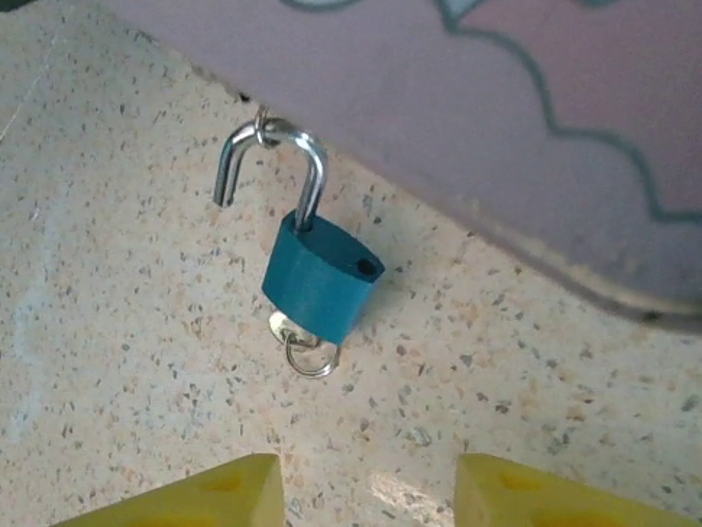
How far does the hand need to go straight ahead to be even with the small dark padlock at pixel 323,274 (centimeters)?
About 4 cm.

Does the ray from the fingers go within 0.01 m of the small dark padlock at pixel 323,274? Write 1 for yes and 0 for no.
0

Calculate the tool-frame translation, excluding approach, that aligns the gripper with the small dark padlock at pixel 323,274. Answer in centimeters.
Left 1 cm and up 2 cm.

